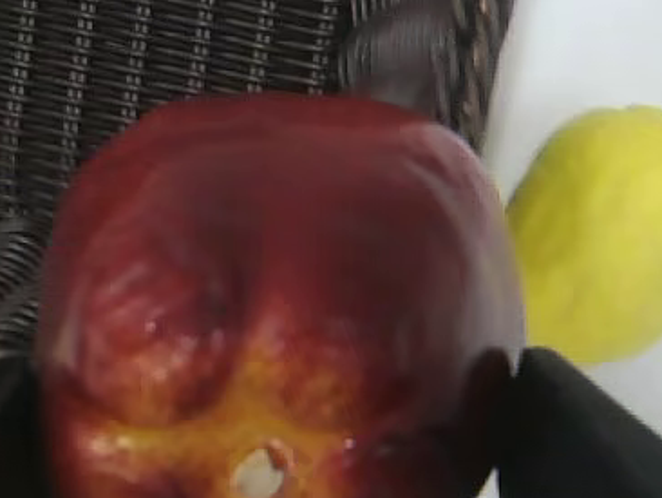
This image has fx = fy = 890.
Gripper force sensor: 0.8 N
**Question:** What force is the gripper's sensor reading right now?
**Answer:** The gripper force sensor reads 0.8 N.

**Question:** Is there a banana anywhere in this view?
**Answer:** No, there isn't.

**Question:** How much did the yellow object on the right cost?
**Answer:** Can't tell from the photo.

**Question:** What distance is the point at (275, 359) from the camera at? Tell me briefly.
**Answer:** Estimated at 9.0 centimeters.

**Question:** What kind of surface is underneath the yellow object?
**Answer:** A plain white surface.

